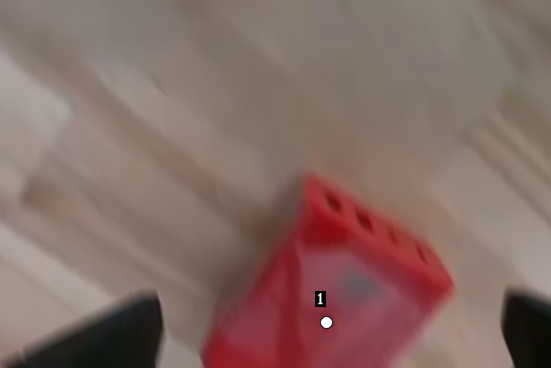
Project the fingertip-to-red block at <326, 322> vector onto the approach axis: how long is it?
Approx. 1.8 cm
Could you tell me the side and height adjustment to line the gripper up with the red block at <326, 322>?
Left: 0.3 cm and down: 1.5 cm
